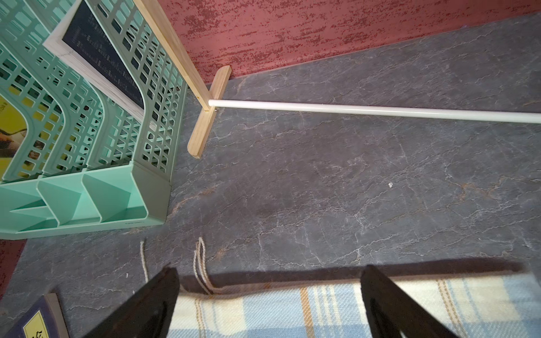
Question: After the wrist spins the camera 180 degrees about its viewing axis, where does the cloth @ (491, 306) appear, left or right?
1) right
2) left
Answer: 2

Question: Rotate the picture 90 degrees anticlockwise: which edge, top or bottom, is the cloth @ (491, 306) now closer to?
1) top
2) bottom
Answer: 1

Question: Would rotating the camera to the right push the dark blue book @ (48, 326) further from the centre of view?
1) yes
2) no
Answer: 1

